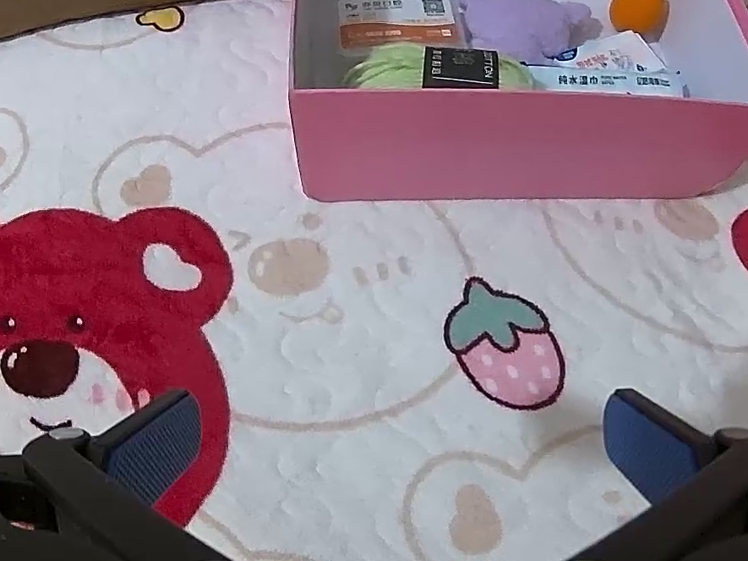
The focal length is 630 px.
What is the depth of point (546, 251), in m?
0.384
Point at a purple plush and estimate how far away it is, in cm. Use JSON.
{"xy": [521, 19], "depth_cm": 41.9}
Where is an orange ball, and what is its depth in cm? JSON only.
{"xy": [640, 8], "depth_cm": 43.8}
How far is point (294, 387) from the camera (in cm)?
34.1
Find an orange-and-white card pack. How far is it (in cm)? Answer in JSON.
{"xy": [395, 23], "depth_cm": 41.2}
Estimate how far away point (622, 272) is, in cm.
38.0
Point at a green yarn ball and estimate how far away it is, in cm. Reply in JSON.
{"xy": [433, 69], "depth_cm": 34.5}
